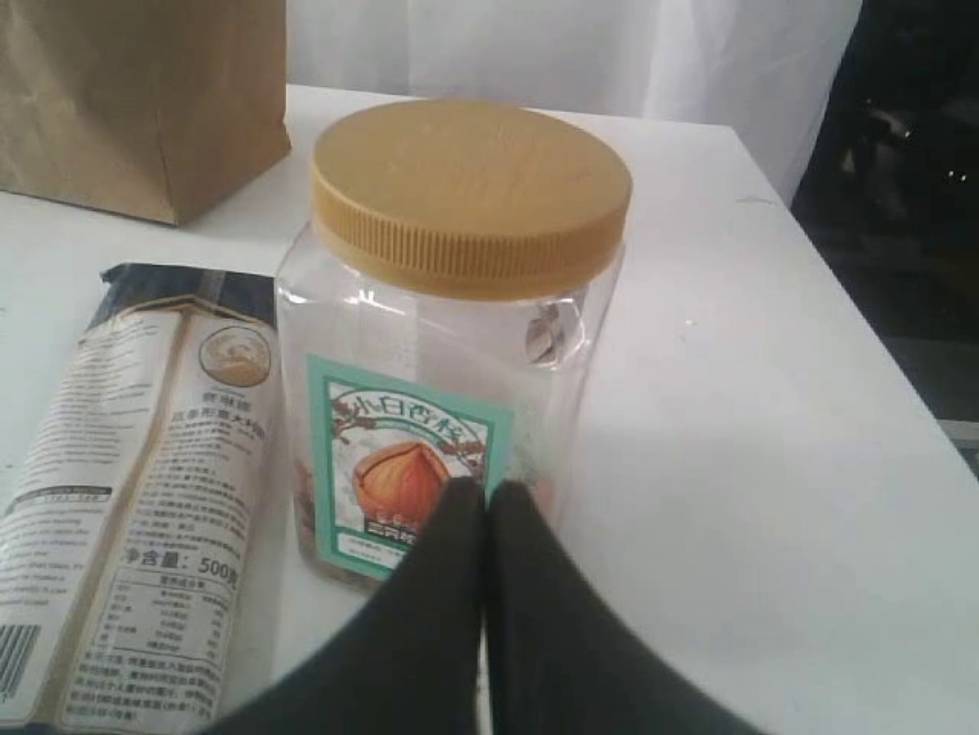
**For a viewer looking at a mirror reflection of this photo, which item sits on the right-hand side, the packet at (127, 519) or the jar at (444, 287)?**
the packet

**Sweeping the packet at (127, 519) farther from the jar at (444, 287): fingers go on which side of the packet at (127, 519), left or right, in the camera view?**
right

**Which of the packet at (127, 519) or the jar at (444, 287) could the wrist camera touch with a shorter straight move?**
the jar

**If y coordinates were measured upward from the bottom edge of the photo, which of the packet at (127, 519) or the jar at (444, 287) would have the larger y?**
the jar

